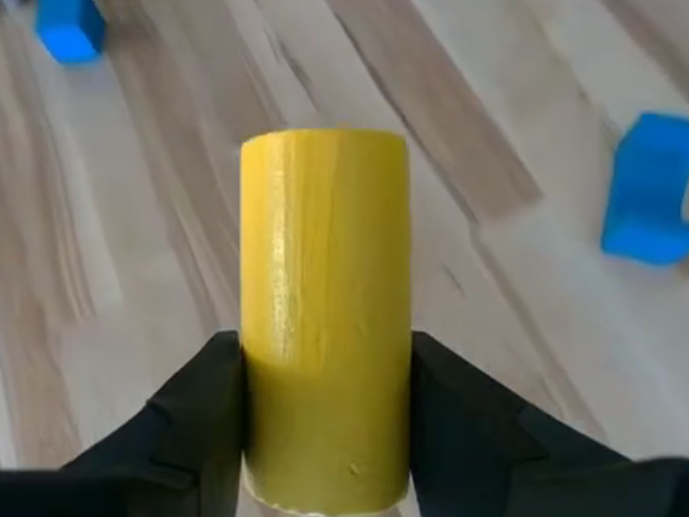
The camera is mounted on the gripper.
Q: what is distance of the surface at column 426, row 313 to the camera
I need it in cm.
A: About 27.8 centimetres.
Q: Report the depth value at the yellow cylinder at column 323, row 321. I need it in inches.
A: About 3.4 inches.
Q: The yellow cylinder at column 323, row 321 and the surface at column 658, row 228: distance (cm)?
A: About 21.7 centimetres.
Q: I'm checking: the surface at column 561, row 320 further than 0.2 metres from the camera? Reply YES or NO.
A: YES.
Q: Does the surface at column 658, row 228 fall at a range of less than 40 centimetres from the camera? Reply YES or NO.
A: YES.
